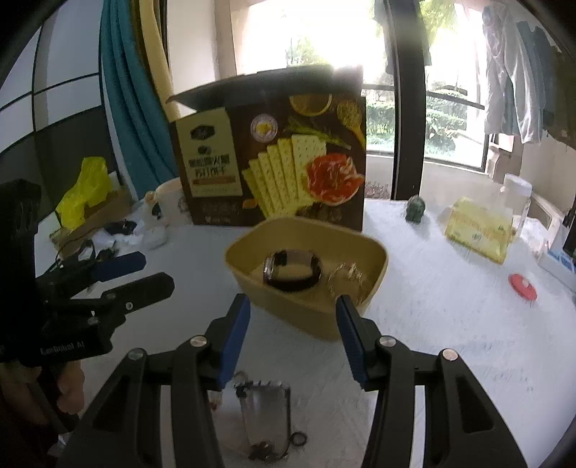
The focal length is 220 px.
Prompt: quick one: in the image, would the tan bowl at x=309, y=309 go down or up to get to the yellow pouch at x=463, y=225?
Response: up

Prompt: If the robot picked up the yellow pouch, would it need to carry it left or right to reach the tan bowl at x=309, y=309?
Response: left

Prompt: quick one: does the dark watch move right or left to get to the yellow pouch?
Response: right

